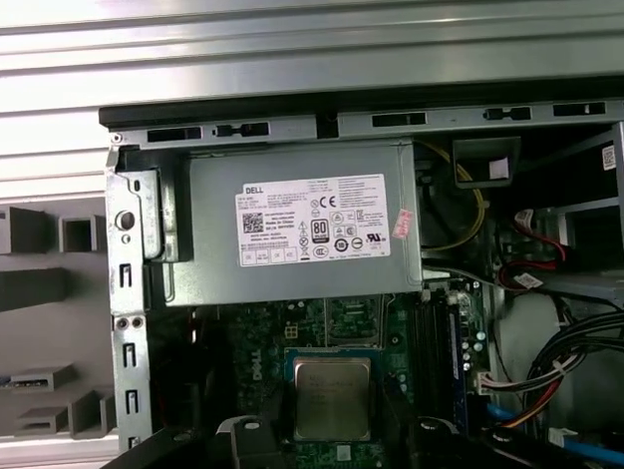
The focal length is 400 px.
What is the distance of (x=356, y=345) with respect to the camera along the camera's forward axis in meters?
0.335

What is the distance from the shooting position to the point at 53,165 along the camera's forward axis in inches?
14.29

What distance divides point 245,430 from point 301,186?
0.128 meters

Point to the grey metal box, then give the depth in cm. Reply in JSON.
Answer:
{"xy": [290, 270], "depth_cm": 20.3}

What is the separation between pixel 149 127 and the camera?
7.68 inches

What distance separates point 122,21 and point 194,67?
0.082 metres

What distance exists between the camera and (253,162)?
8.06 inches

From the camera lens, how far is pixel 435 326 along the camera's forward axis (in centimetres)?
33.6

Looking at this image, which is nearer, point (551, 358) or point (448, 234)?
point (551, 358)

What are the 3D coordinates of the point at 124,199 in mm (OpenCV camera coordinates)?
(-91, -17, 190)

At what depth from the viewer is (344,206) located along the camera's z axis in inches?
8.05

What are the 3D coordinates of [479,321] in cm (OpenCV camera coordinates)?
(14.7, 7.6, 34.2)

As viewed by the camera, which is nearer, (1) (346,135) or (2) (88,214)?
(1) (346,135)

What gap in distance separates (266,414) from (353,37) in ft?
1.149

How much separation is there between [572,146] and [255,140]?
197 millimetres

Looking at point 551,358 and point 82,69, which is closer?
point 551,358

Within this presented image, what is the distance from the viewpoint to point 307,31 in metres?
0.370

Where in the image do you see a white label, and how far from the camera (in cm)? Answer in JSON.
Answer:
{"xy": [312, 219], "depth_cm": 20.4}

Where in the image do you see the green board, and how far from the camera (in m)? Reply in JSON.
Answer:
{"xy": [251, 340], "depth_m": 0.342}

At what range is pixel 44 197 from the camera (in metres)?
0.362

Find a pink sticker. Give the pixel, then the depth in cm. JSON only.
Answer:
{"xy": [402, 225], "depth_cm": 20.5}
